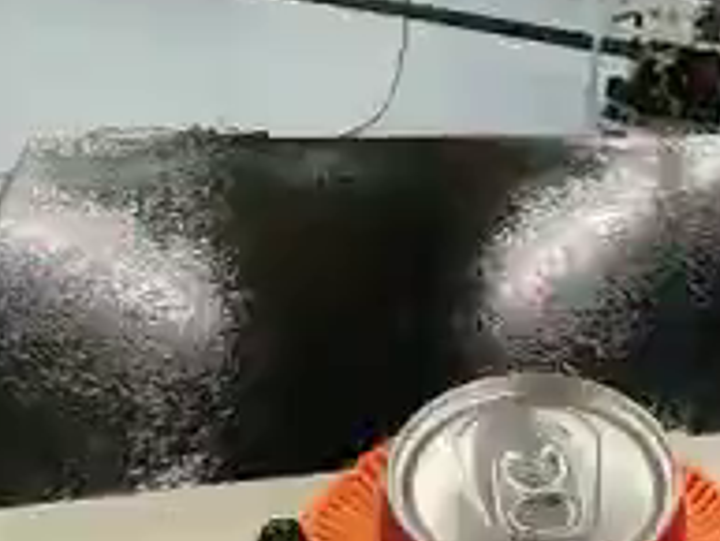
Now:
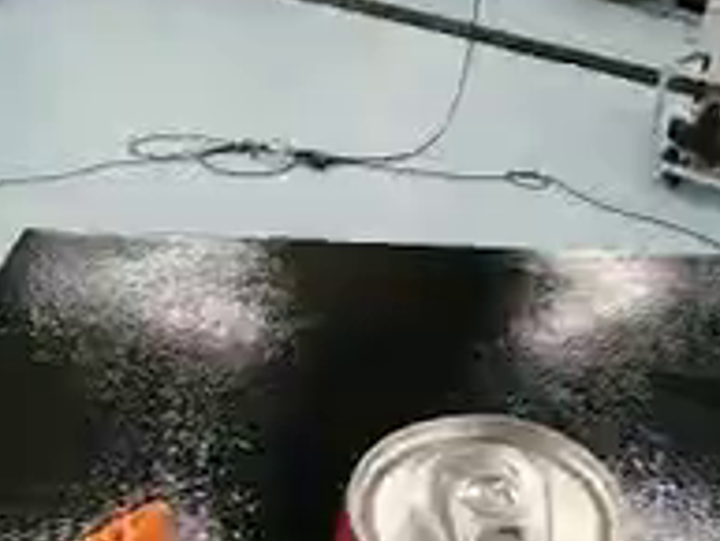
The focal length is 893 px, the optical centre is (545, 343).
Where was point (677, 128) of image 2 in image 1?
[614, 86]
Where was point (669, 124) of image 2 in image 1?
[607, 84]
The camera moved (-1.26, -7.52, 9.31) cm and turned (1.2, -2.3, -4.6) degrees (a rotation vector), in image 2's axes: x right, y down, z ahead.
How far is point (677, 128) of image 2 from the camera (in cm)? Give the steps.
Match in image 1: (614, 86)
Lens distortion: small
Without the rotation = (614, 86) rotated by (-1.2, 2.3, 4.6) degrees = (669, 113)
Disparity in y = 113 - 128 = -15 px
Pixels from centre = 113 - 343 = -230 px
Depth = (focal length · move down - pixels from centre · move ahead) / disparity = (893 · (-7.52) - (-230) · 9.31) / (-15) = (-6715.36 - (-2141.3)) / (-15) = -4574.06 / (-15) = 304.9 cm
